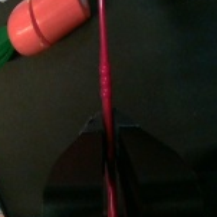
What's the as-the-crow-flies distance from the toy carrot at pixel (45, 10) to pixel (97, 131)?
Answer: 10.7 centimetres
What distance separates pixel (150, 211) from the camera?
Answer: 7.2 centimetres
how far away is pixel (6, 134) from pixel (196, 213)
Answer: 25.1 centimetres
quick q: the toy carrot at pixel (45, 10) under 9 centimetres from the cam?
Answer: No
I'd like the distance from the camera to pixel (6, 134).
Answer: 27.2 centimetres
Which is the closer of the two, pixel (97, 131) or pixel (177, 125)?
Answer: Pixel (97, 131)
